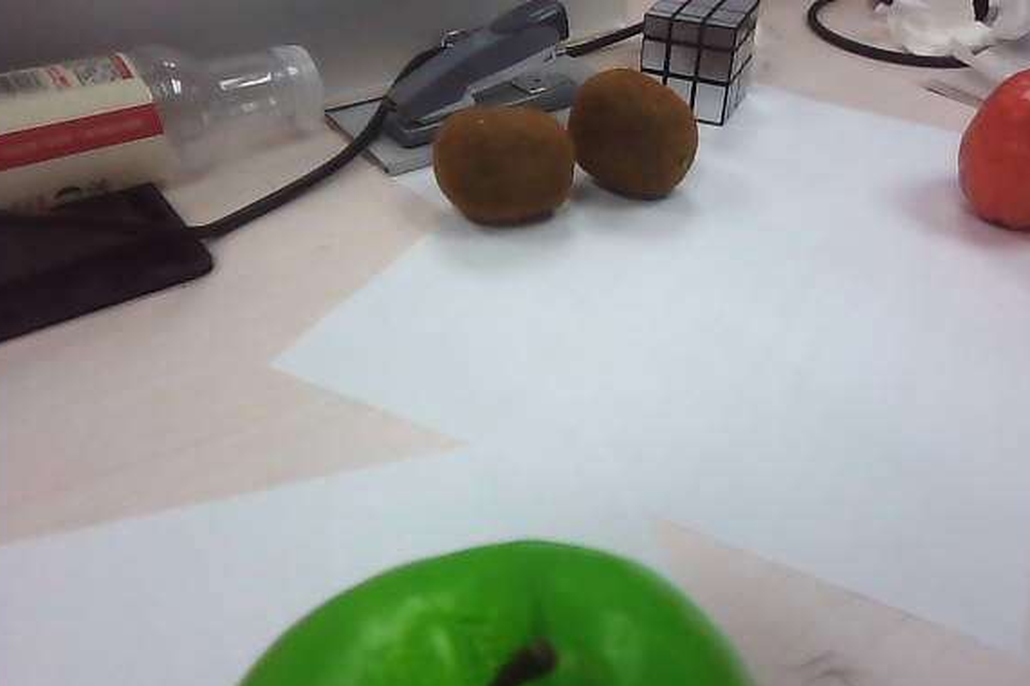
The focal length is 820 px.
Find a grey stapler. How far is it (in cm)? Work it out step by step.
Position in the image: (505, 62)
Edges: (384, 127), (555, 50)
Span in the image = sqrt((555 - 384)^2 + (127 - 50)^2) = 188 px
Actual span: about 11.6 cm
Distance from the camera = focal length * actual span / span in the image = 820 * 11.6 / 188 = 50.6 cm
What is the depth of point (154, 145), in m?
0.420
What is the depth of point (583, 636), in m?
0.099
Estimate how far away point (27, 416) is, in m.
0.318
